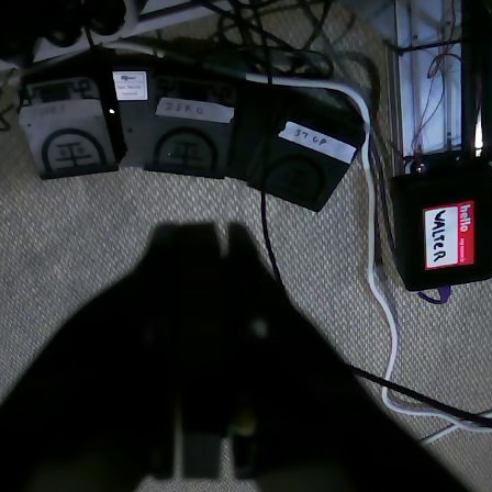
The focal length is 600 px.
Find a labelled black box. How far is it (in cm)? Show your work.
Pixel: (447, 230)
Opposite edges: (442, 168), (455, 284)
Apparent span = √((455 − 442)² + (284 − 168)²) = 117 px
Actual span ≈ 13.4 cm
Depth = focal length × actual span ÷ apparent span = 600 × 13.4 ÷ 117 = 68.7 cm
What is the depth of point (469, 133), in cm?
62.7
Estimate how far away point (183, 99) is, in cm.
64.5
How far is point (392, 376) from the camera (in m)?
0.89
